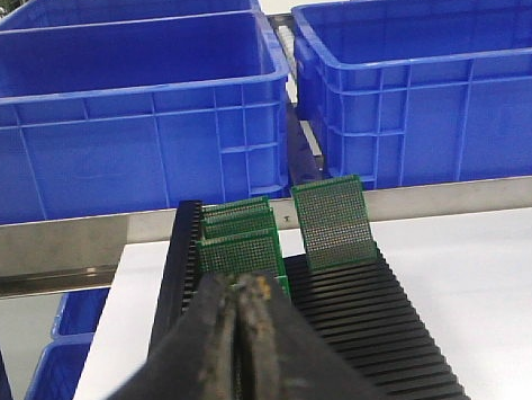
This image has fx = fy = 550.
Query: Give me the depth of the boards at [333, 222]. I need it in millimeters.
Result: Relative to the camera, the boards at [333, 222] sits at a depth of 477 millimeters.
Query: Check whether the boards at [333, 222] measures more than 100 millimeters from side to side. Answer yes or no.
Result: no
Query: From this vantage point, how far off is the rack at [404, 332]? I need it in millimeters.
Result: The estimated depth of the rack at [404, 332] from the camera is 378 millimeters.
